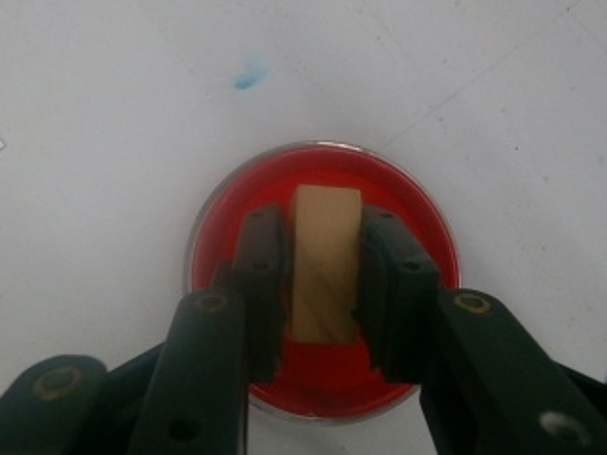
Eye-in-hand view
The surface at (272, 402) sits 108 mm from the camera.
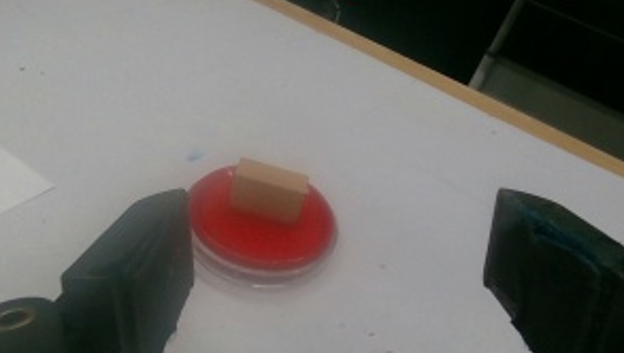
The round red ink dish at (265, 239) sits 223 mm from the camera.
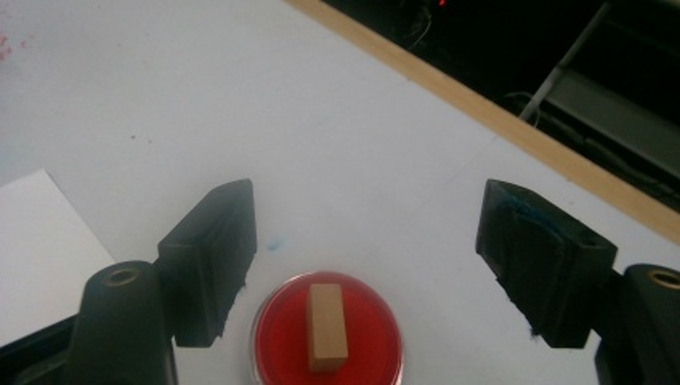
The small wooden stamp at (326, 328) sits 157 mm from the camera.
